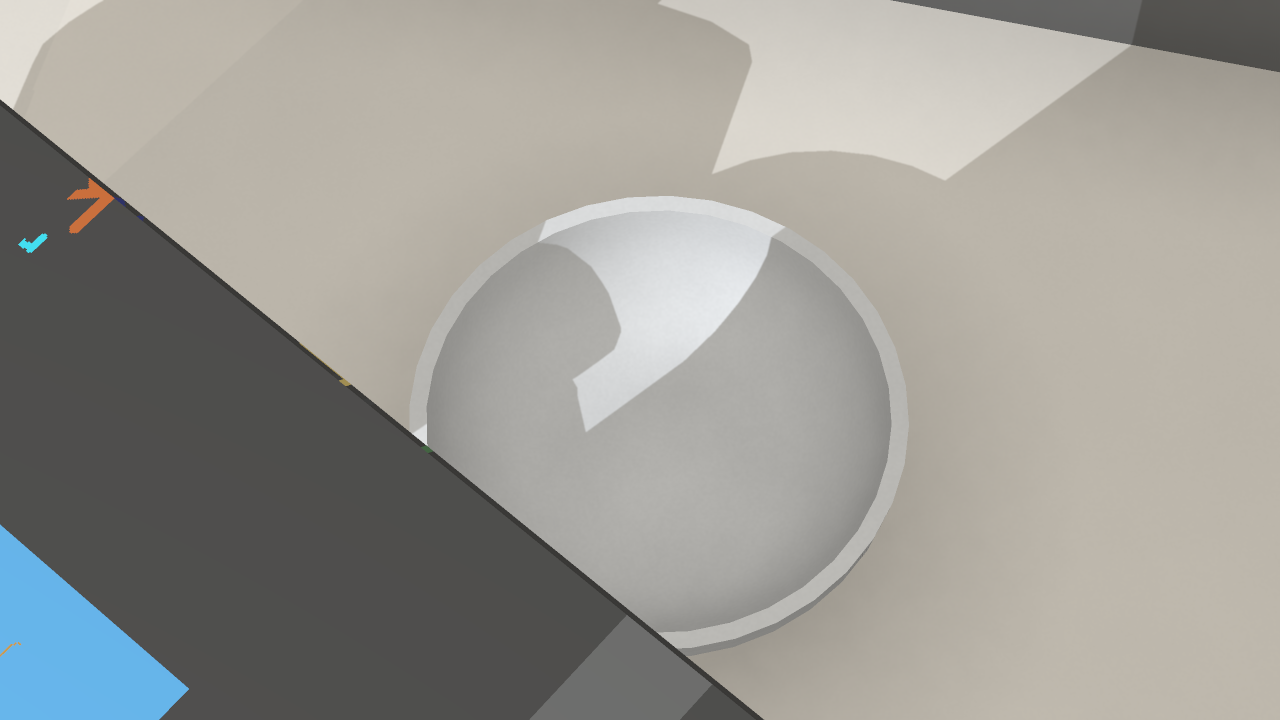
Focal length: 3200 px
- For my depth test, please say which of the spot at (129, 645) and the spot at (841, 545) is the farther object.
= spot at (841, 545)
- Please tell me the depth of the bowl at (674, 409) as seen from the camera. Use centimeters. Round it. Number only.
= 58
- From where the camera sits, does the spot at (291, 402) lie nearer than the spot at (822, 560)?
= yes
- Between the bowl at (674, 409) and the spot at (751, 132), what's the distance? Use centimeters. Round it. Number only.
= 6
- Along the viewing direction, how far away is the spot at (751, 132)? Use centimeters. Round it. Number only.
= 61
